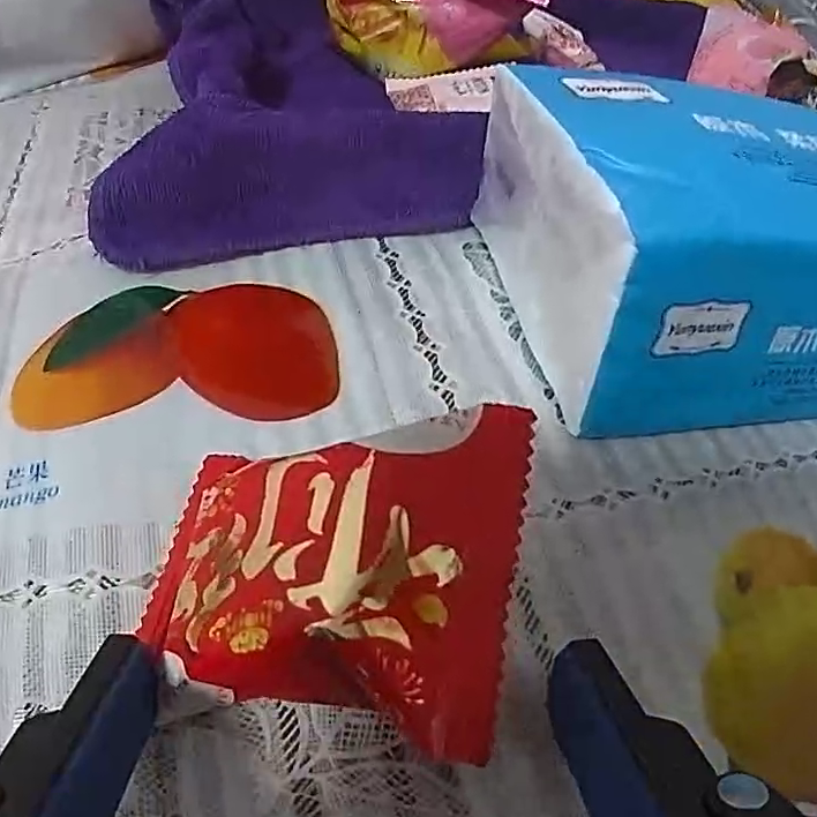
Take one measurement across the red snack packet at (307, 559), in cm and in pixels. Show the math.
True size ≈ 5.3 cm
Endpoints: (172, 540), (509, 588)
Size in the image = sqrt((509 - 172)^2 + (588 - 540)^2) = 340 px
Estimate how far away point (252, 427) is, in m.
0.156
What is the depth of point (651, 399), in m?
0.147
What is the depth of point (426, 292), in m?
0.188
